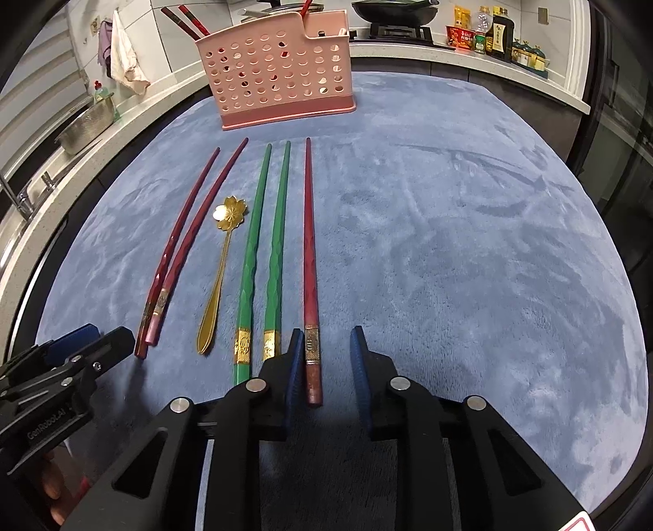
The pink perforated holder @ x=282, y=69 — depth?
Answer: About 0.217 metres.
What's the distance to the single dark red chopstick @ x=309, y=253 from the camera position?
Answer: About 0.151 metres.
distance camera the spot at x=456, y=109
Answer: About 0.267 metres.
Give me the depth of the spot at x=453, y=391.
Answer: About 0.100 metres.
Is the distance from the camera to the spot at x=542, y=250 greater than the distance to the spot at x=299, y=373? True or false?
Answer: True.
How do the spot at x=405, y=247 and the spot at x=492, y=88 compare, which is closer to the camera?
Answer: The spot at x=405, y=247.
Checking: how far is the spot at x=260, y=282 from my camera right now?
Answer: About 0.147 metres.
